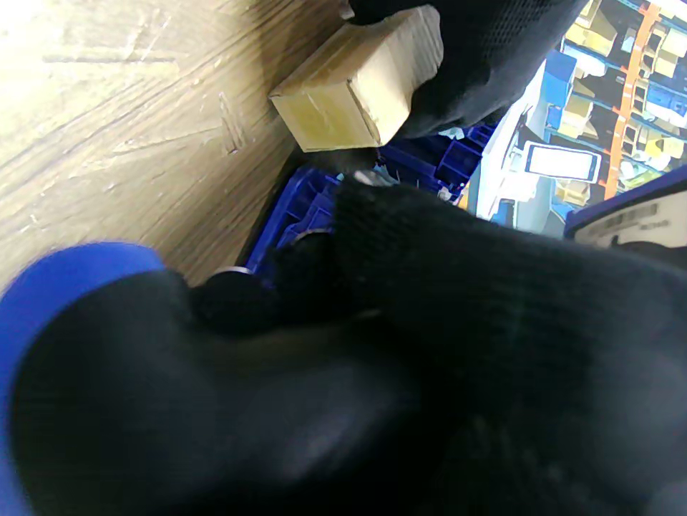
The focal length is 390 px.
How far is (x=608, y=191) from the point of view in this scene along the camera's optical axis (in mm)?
693

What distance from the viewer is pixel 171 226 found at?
24.4 cm

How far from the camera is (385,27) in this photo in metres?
0.25

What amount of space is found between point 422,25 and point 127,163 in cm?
20.0

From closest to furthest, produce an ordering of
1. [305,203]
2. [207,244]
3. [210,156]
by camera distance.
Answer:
[210,156]
[207,244]
[305,203]

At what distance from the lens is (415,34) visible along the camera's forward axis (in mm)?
253

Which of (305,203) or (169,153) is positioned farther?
(305,203)

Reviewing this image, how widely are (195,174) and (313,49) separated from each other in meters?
0.12

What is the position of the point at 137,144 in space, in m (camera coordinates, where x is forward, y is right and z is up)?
(0.186, -0.093, 0.052)

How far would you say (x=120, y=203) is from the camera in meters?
0.20

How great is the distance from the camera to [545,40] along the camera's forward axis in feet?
0.66

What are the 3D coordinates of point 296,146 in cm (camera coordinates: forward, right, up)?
(33.7, -3.9, 9.5)

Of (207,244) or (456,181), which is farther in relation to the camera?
(456,181)

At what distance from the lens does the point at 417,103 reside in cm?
24.2

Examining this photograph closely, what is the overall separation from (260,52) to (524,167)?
2.089 feet

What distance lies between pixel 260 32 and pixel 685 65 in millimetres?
1137

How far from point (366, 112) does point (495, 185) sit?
0.54m

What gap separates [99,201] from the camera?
185mm

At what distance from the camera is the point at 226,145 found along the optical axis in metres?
0.25

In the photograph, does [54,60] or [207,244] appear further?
[207,244]

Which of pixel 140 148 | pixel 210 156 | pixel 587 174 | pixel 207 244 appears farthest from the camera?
pixel 587 174

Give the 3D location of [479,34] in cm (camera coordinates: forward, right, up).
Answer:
(20.0, 7.3, 11.9)

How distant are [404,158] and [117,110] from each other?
1.012 feet
